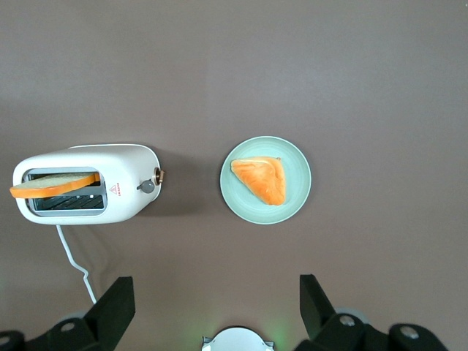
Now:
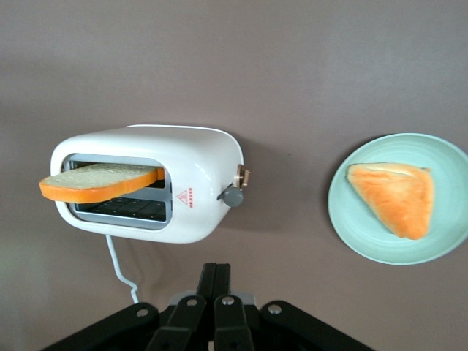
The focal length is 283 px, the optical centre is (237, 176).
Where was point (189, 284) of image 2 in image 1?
[131, 264]
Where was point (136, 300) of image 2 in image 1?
[88, 286]
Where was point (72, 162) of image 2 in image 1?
[30, 175]
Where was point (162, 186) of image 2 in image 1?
[99, 185]
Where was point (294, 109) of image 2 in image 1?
[190, 126]
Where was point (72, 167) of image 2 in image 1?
[30, 179]
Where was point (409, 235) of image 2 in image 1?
[273, 202]
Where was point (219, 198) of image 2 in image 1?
[138, 188]
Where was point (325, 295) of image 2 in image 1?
[231, 256]
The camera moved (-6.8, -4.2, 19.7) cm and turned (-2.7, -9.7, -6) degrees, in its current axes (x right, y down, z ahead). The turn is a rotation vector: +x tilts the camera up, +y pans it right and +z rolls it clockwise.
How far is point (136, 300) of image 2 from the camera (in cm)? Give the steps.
Match in image 1: (88, 286)
Lens distortion: small
Without the rotation = (88, 286) rotated by (2.7, 9.7, 6) degrees = (138, 251)
Parallax in y = 251 - 300 = -49 px
Pixels from centre = 251 - 176 = 75 px
Depth = (focal length × move down - pixels from centre × move ahead) / parallax = (283 × (-4.2) - 75 × 19.7) / (-49) = (-1188.6 - 1477.5) / (-49) = -2666.1 / (-49) = 54.4 cm
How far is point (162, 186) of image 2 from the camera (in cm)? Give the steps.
Match in image 1: (99, 185)
Lens distortion: small
Without the rotation = (99, 185) rotated by (2.7, 9.7, 6) degrees = (155, 160)
Parallax in y = 160 - 186 = -26 px
Pixels from centre = 160 - 176 = -16 px
Depth = (focal length × move down - pixels from centre × move ahead) / parallax = (283 × (-4.2) - (-16) × 19.7) / (-26) = (-1188.6 - (-315.2)) / (-26) = -873.4 / (-26) = 33.6 cm
